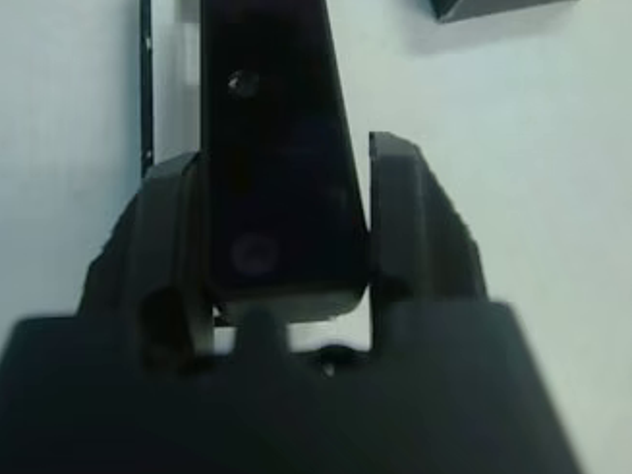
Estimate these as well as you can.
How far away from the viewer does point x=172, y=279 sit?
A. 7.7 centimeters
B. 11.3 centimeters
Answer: A
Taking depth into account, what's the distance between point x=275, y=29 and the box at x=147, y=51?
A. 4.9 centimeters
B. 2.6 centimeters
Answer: A
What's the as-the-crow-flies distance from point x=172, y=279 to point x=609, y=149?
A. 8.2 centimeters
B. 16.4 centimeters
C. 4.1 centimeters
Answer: B
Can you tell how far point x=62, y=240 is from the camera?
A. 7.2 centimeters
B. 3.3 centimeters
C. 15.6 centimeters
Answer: C
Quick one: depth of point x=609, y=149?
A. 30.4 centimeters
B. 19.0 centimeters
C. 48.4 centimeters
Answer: B
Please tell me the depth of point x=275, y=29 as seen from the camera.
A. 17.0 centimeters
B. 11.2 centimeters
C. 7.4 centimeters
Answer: B
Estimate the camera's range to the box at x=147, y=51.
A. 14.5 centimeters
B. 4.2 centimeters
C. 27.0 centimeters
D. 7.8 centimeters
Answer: A
